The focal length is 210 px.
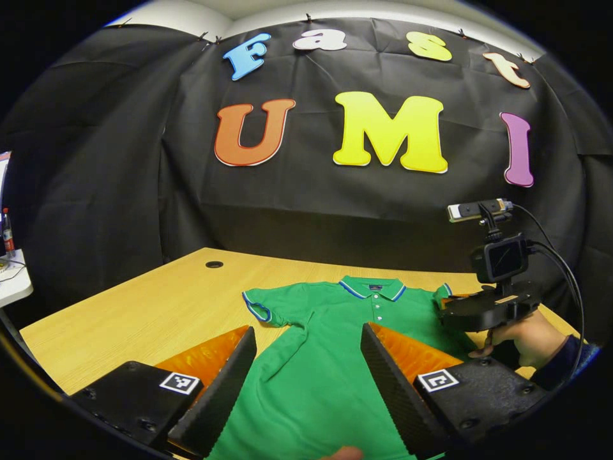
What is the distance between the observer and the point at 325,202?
1.871ft

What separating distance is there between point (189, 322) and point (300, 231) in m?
0.412

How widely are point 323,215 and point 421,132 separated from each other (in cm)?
42.1

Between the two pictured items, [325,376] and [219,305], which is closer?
[325,376]

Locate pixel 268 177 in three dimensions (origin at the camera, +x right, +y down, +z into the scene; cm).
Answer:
(-11.5, -18.0, 59.0)

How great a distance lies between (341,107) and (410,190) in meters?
0.349

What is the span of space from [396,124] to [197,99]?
28.10 inches

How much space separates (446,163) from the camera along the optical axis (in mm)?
478

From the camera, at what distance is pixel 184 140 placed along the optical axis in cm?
57.8

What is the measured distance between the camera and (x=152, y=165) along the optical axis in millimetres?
576

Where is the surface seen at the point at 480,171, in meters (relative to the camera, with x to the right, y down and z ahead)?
(0.554, -0.216, 0.452)

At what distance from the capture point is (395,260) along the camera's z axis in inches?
22.26

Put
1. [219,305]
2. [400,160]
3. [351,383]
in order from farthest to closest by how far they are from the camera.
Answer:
[400,160]
[219,305]
[351,383]

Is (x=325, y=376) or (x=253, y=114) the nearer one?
(x=325, y=376)

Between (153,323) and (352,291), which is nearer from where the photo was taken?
(153,323)

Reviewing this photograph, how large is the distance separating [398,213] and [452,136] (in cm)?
35.1

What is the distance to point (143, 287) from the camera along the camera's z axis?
0.341 m

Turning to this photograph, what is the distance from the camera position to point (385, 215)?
54.1 centimetres

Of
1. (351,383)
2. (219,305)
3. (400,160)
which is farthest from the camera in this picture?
(400,160)

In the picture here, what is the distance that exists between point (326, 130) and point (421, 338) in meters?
0.619

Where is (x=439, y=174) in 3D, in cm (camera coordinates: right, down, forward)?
(39.0, -18.6, 48.9)

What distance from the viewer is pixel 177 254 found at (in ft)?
2.267

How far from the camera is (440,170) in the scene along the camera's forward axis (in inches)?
19.12
